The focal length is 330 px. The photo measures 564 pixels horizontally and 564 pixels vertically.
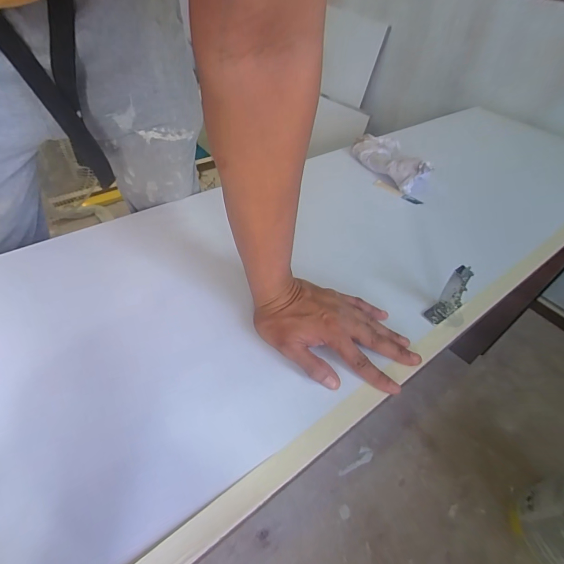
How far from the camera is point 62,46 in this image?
1.231ft

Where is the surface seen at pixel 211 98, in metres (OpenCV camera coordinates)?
(-0.051, -0.132, 0.240)

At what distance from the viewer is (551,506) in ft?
2.028

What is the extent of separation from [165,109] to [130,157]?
8.9 centimetres

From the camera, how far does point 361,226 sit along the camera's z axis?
59.9cm

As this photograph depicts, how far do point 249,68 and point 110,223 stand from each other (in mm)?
389

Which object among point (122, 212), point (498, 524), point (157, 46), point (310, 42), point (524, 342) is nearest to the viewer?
point (310, 42)

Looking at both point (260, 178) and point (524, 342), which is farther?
point (524, 342)

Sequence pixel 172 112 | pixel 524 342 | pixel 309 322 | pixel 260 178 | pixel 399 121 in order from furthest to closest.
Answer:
pixel 399 121 > pixel 524 342 > pixel 172 112 > pixel 309 322 > pixel 260 178

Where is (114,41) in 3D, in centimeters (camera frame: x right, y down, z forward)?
(-20.1, -28.8, 39.8)

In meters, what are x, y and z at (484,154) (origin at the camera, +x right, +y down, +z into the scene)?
(0.598, -0.377, 0.982)

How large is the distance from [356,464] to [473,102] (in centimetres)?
108.1

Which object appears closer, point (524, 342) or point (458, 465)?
point (458, 465)

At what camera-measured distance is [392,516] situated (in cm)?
67.9

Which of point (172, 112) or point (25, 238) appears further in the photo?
point (25, 238)

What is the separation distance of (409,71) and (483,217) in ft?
1.952

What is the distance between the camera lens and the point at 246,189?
11.00 inches

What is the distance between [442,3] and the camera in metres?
0.994

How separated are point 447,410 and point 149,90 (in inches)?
36.41

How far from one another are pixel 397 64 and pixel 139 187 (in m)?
1.053

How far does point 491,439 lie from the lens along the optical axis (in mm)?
810

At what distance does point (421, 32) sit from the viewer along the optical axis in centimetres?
105.5

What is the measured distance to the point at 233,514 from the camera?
0.267m
